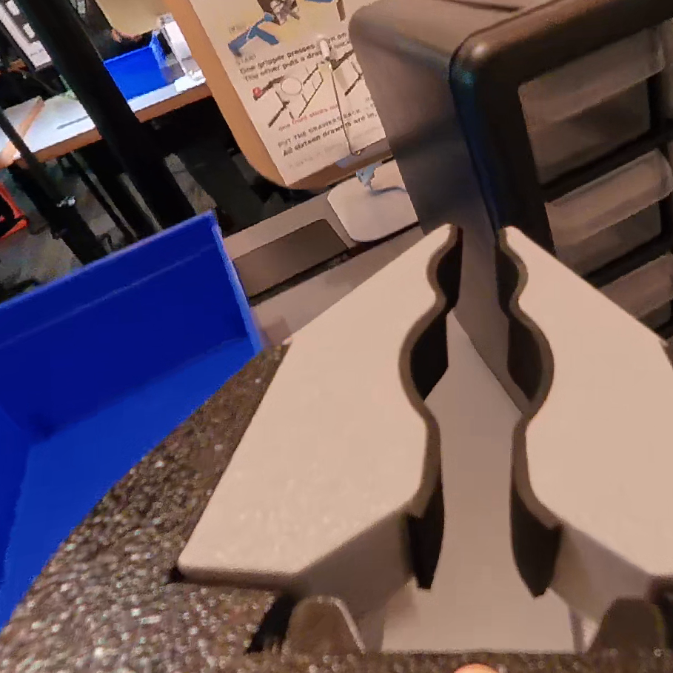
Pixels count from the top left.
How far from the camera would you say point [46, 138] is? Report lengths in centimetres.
168.6 cm
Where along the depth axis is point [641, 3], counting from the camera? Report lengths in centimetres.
15.9 cm
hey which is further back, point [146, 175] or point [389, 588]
point [146, 175]
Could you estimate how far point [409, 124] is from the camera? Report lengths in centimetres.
25.0 cm
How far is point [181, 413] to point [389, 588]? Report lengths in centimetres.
41.5 cm
